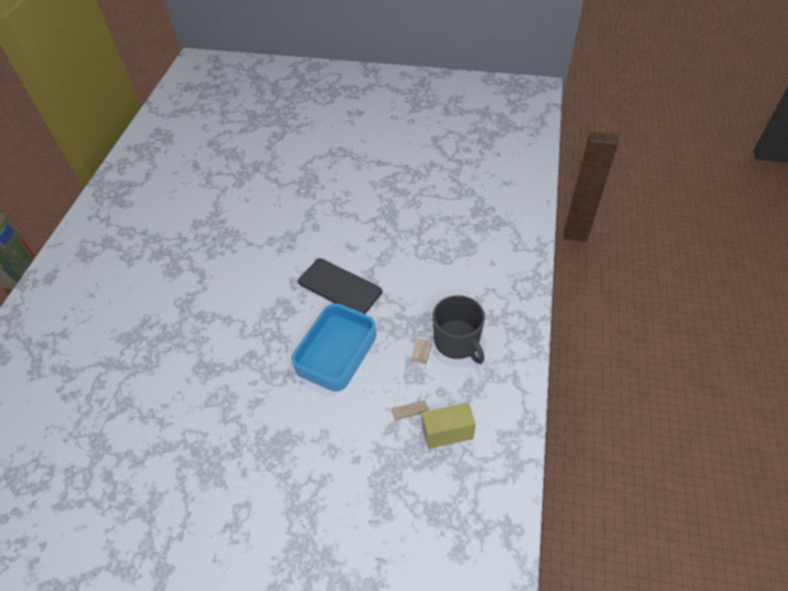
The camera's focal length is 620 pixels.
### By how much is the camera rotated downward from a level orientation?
approximately 53°

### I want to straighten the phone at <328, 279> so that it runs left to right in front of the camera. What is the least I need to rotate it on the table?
approximately 33°

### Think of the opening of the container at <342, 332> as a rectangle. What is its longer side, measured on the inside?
approximately 13.0 centimeters

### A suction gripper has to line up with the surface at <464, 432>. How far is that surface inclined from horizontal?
approximately 90°

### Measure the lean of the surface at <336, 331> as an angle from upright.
approximately 90°

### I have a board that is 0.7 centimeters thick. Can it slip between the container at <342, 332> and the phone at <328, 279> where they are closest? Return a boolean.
true

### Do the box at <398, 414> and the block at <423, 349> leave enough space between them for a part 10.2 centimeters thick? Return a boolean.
false

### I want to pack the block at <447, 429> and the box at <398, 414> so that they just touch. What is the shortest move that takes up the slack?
approximately 2.3 centimeters

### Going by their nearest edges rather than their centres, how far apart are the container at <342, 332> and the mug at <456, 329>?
approximately 9.8 centimeters

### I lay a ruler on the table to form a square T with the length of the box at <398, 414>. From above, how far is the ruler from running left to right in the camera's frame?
approximately 78°

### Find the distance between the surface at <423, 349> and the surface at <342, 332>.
approximately 14.8 centimeters

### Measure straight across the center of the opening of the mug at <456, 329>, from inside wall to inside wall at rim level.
approximately 7.8 centimeters

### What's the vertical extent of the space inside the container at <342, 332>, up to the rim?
approximately 2.8 centimeters

